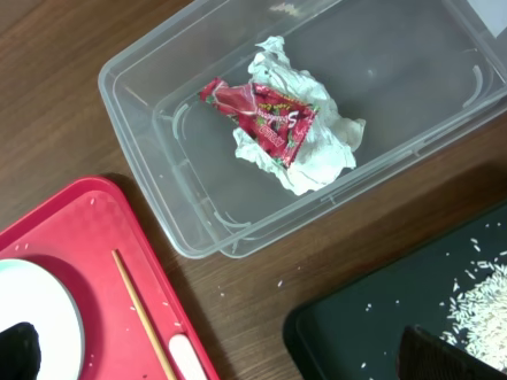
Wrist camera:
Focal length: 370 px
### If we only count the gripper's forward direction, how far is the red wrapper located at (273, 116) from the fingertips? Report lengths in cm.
around 25.9cm

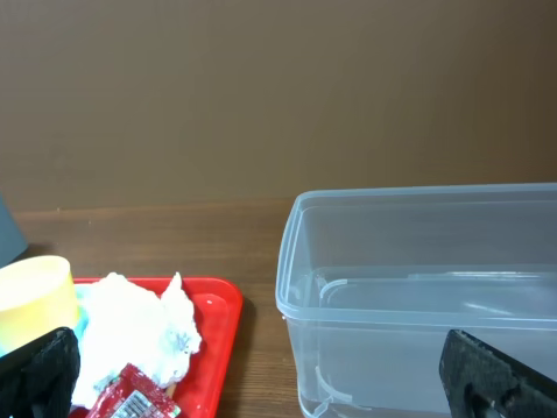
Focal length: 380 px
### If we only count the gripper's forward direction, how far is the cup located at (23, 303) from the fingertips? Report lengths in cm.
around 15.7cm

